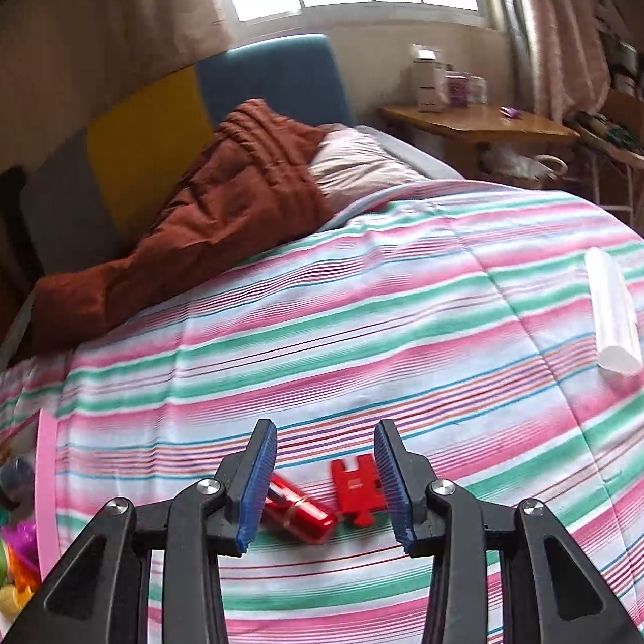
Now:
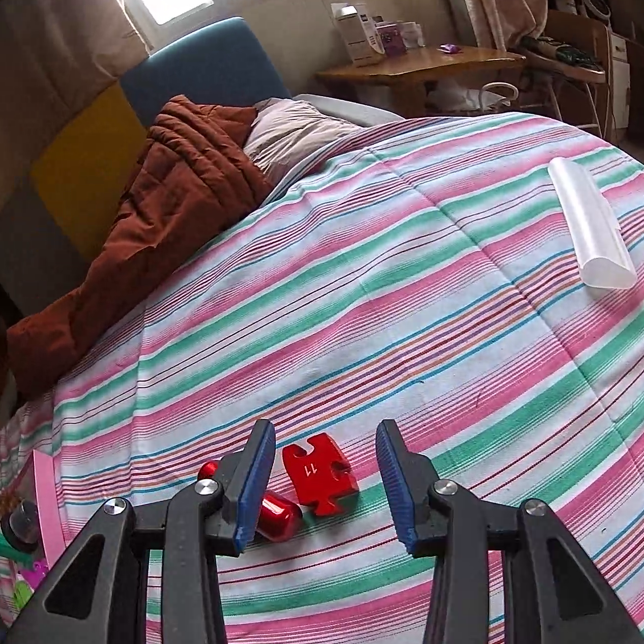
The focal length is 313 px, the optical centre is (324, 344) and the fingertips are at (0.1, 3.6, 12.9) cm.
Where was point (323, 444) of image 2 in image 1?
[367, 463]
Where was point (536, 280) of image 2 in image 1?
[560, 355]
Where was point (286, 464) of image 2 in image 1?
[332, 475]
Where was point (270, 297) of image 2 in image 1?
[327, 321]
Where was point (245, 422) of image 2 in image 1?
[289, 431]
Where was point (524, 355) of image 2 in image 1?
[542, 416]
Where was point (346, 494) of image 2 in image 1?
[383, 509]
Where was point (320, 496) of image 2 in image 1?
[361, 508]
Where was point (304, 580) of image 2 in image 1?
[328, 583]
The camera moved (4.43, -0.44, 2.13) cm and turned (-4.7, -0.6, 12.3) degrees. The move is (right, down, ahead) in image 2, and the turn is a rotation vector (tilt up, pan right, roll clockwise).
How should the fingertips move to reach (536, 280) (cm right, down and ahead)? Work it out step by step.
Match in image 1: (560, 355)
Lens distortion: too large to triangulate
Depth by eye ≈ 18.3 cm
Right of the camera ≈ 15.1 cm
Down from the camera ≈ -4.5 cm
From the fingertips = (right, down, depth) - fingertips = (15.1, -4.5, 18.3) - (0.1, 3.6, 12.9) = (15.0, -8.1, 5.4) cm
Is that point where the fingertips would close? no
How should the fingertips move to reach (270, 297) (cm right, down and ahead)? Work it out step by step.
Match in image 1: (327, 321)
Lens distortion: small
Corrected for the turn = (327, 321) rotated by (4.7, 0.6, -12.3) degrees = (323, 295)
Shift in x = 323 - 270 = 53 px
Pixels from centre = 323 - 324 = -1 px
Depth = (focal length * move right - pixels from centre * move ahead) / shift = (313 * 4.43 - (-1) * 2.13) / 53 = (1386.59 - (-2.13)) / 53 = 1388.72 / 53 = 26.2 cm
Right of the camera = (x - centre x) * depth / focal length = (270 - 324) * 26.2 / 313 = -4.5 cm
Down from the camera = (y - centre y) * depth / focal length = (297 - 344) * 26.2 / 313 = -3.9 cm
From the fingertips = (right, down, depth) - fingertips = (-4.5, -3.9, 26.2) - (0.1, 3.6, 12.9) = (-4.6, -7.5, 13.3) cm
Is that point where the fingertips would close? no
